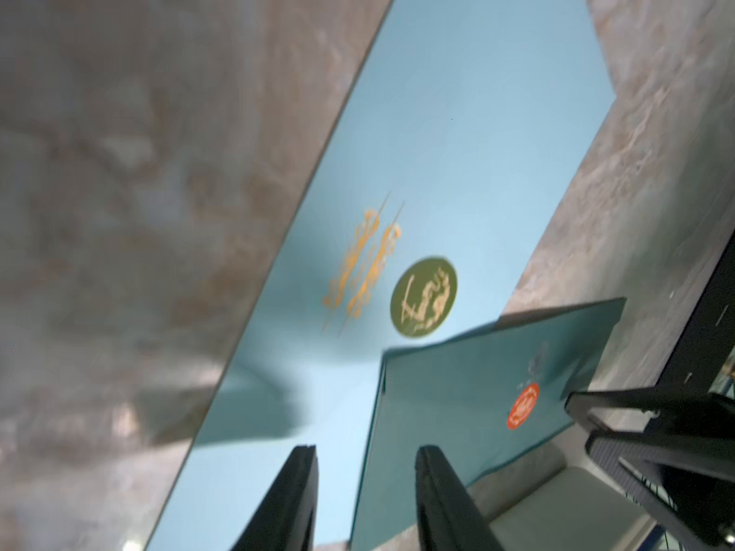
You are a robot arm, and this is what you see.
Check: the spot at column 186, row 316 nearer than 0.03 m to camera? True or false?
false
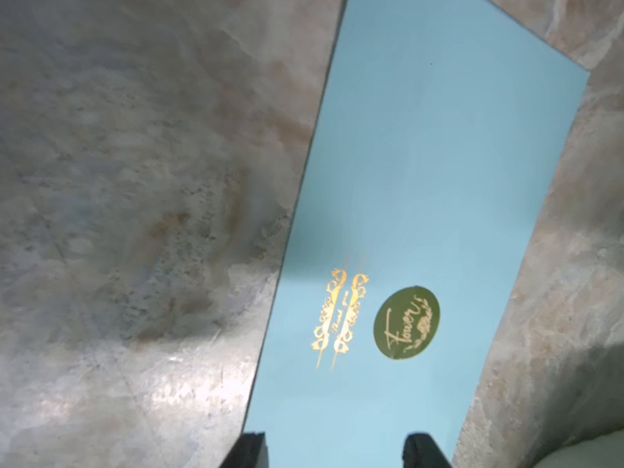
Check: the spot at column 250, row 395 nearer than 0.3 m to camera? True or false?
true
